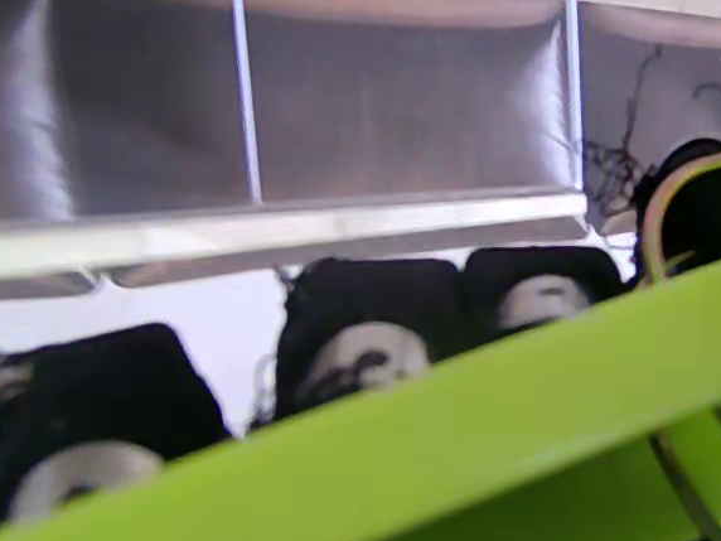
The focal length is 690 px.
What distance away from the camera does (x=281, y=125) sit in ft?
1.660

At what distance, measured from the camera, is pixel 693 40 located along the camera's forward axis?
2.137ft

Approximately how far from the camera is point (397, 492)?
63 millimetres

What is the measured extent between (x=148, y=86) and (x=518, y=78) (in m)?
0.296

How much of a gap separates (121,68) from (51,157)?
2.92 inches

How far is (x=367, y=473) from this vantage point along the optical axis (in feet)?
0.210

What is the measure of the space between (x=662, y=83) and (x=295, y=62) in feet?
1.232

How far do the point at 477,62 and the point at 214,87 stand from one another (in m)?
0.213

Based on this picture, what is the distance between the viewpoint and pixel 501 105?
584 mm

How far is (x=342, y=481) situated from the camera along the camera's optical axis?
0.064 metres

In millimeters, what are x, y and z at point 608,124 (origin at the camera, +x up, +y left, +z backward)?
(141, -238, -631)

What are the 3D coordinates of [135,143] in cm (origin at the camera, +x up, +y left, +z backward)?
(8.5, 14.5, -49.7)

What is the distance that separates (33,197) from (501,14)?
369 mm

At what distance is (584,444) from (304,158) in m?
0.464

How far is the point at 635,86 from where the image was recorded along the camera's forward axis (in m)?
0.641

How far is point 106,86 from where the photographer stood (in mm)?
496

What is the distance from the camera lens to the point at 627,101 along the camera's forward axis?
0.638 metres

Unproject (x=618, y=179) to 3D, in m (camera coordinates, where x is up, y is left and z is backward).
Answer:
(0.088, -0.248, -0.631)
